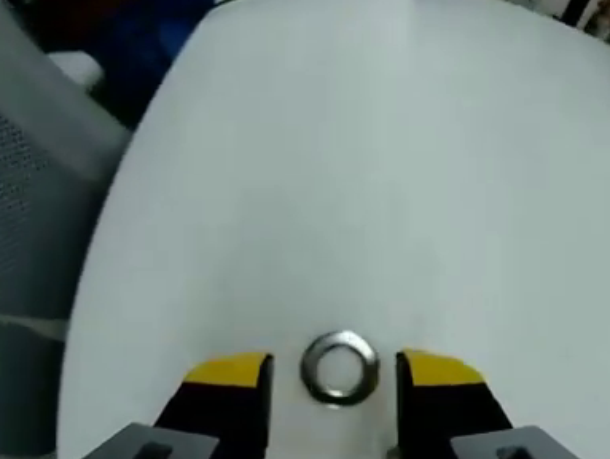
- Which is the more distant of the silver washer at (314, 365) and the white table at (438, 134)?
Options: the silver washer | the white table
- the white table
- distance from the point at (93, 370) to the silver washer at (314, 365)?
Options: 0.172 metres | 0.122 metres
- 0.122 metres
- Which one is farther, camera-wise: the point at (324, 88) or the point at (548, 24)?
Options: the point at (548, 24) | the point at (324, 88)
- the point at (548, 24)
